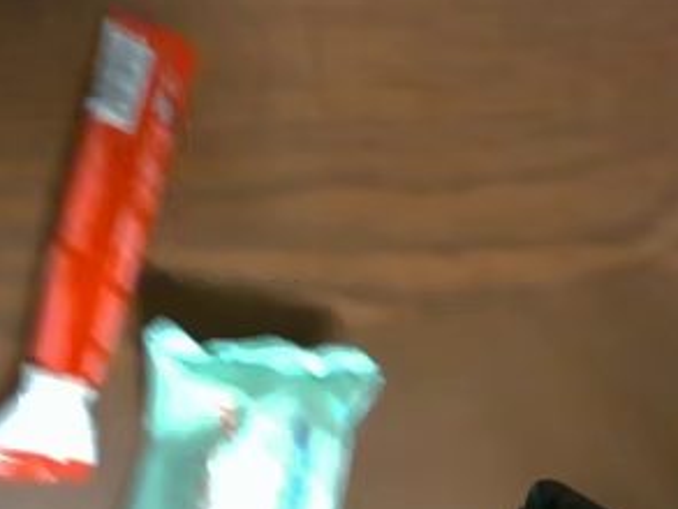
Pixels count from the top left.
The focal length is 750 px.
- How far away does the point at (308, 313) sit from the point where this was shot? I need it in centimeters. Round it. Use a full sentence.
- From the viewpoint of this photo, the point at (308, 313) is 28 cm away.
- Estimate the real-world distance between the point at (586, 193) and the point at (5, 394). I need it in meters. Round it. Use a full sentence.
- The estimated distance from the point at (5, 394) to the point at (586, 193) is 0.26 m.
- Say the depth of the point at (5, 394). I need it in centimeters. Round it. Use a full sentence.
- Seen from the camera, the point at (5, 394) lies at a depth of 22 cm.
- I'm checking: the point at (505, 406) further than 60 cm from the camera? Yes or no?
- No
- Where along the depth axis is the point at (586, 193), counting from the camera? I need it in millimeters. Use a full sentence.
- In this image, the depth of the point at (586, 193) is roughly 358 mm.
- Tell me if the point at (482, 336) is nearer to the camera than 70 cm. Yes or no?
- Yes
